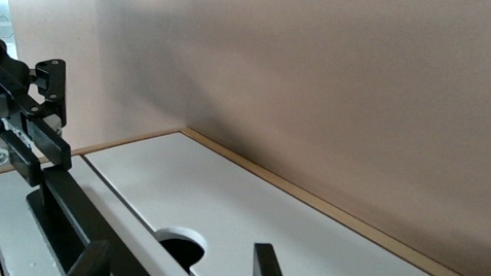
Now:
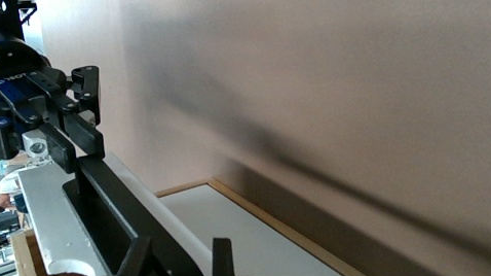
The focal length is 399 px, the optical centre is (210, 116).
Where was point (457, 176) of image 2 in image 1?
[462, 94]
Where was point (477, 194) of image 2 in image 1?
[483, 111]
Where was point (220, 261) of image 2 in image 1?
on the gripper
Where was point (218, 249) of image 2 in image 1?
on the gripper
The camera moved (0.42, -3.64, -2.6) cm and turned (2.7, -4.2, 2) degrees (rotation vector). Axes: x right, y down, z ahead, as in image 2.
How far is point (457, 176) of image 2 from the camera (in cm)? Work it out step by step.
Same point in image 1: (462, 94)
Lens distortion: small
With the camera's turn undone = (462, 94) rotated by (-2.7, 4.2, -2) degrees = (504, 102)
Shift in y = 102 - 176 = -74 px
Pixels from centre = 102 - 116 = -14 px
Depth = (focal length * move down - pixels from centre * move ahead) / shift = (399 * (-3.64) - (-14) * (-2.6)) / (-74) = (-1452.36 - 36.4) / (-74) = -1488.76 / (-74) = 20.1 cm
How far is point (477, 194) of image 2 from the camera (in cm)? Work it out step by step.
Same point in image 1: (483, 111)
Lens distortion: small
With the camera's turn undone = (483, 111) rotated by (-2.7, 4.2, -2) degrees = (528, 119)
Shift in y = 119 - 194 = -75 px
Pixels from centre = 119 - 116 = 3 px
Depth = (focal length * move down - pixels from centre * move ahead) / shift = (399 * (-3.64) - 3 * (-2.6)) / (-75) = (-1452.36 - (-7.8)) / (-75) = -1444.56 / (-75) = 19.3 cm
